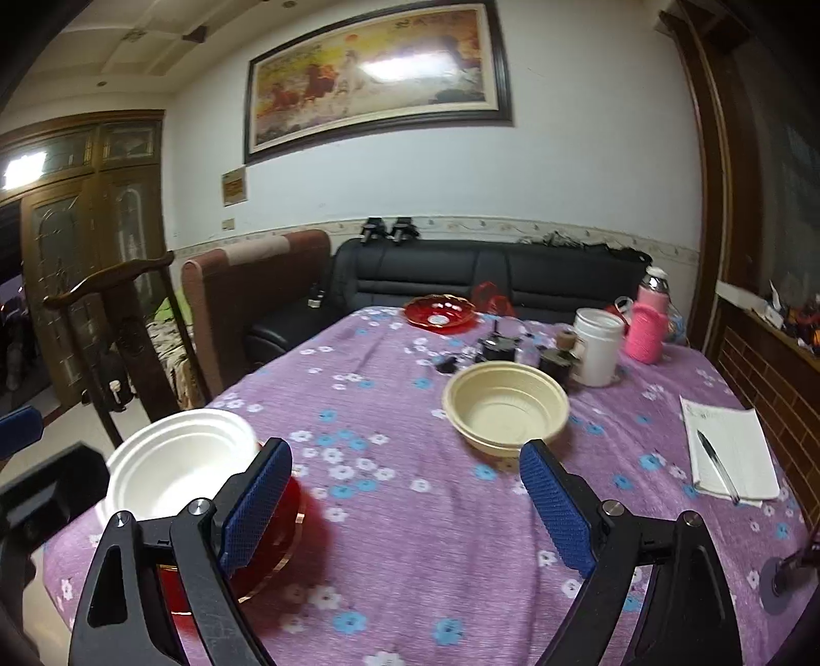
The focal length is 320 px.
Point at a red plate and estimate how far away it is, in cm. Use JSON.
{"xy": [434, 313], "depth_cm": 75.2}
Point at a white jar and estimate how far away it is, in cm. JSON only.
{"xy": [599, 329], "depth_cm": 40.9}
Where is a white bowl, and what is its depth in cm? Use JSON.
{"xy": [180, 459], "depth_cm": 21.0}
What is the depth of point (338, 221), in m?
1.88
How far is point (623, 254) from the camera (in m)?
1.29
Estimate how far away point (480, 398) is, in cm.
40.0
